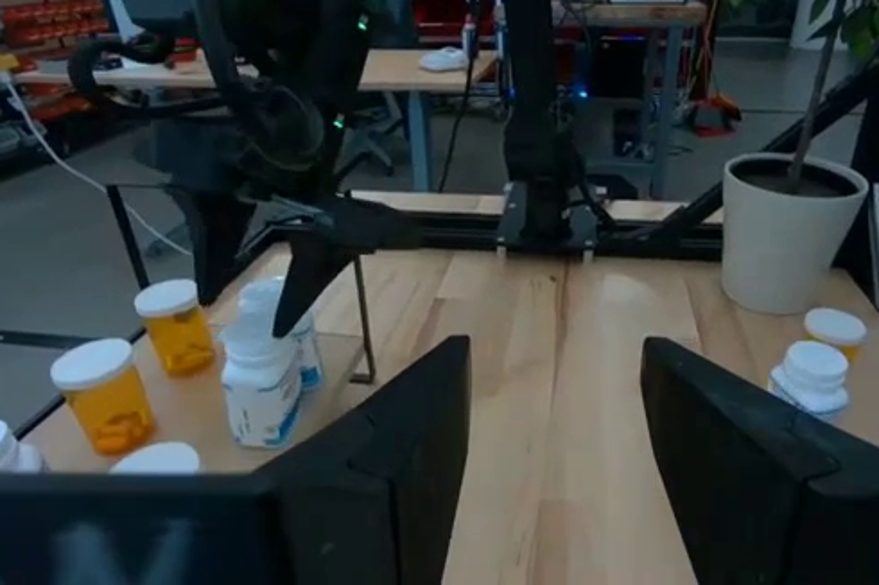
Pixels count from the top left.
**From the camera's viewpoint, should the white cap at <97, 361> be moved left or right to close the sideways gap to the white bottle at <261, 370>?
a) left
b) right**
b

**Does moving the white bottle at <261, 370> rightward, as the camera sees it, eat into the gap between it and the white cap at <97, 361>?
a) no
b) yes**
a

